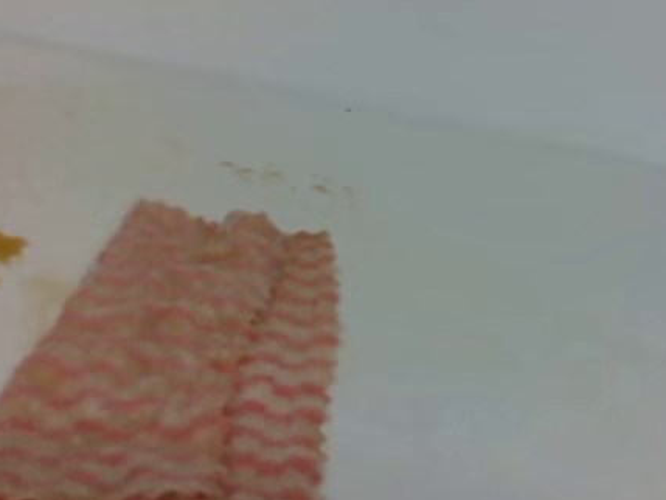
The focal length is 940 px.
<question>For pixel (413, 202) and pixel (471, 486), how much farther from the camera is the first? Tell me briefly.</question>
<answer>6.8 in, approximately.</answer>
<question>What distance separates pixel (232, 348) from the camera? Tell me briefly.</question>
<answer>Somewhere near 15.3 in.</answer>
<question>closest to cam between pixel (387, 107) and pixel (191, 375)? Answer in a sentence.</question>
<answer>The closer one is pixel (191, 375).</answer>
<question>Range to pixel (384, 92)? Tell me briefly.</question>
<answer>Close to 24.1 in.</answer>
